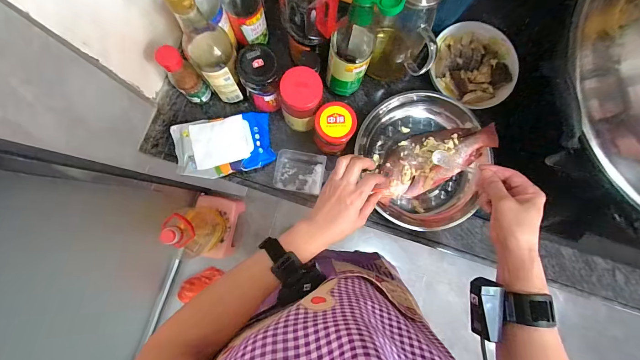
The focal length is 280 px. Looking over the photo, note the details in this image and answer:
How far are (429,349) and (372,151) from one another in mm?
353

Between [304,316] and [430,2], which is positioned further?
[430,2]

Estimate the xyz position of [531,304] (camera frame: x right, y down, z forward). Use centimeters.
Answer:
(25.2, 14.9, 33.3)

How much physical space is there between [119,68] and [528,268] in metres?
0.600

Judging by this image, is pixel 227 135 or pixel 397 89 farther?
pixel 397 89

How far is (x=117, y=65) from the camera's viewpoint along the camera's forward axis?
39.1 centimetres

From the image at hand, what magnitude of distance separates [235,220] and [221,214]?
7.0 cm

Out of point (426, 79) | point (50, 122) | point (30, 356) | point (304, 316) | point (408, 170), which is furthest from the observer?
point (30, 356)

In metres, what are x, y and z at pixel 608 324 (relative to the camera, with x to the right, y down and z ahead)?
(1.396, 0.699, 1.341)

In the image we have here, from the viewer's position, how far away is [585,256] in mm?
550

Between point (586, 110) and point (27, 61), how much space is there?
0.641 metres

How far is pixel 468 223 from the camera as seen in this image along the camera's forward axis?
0.543 metres

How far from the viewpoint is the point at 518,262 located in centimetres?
34.9

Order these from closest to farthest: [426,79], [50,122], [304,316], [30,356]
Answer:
[304,316] < [50,122] < [426,79] < [30,356]

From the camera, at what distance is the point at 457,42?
1.836ft

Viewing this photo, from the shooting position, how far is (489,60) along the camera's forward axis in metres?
0.549

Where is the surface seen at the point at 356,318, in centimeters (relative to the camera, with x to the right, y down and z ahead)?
(3.6, 13.4, 27.2)

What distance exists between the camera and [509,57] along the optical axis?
54.8 centimetres

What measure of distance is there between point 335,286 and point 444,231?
28.4cm

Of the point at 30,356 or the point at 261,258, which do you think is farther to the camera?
the point at 30,356

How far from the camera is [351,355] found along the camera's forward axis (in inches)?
8.31

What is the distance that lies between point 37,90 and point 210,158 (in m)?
0.240

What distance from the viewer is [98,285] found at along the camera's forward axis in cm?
82.6
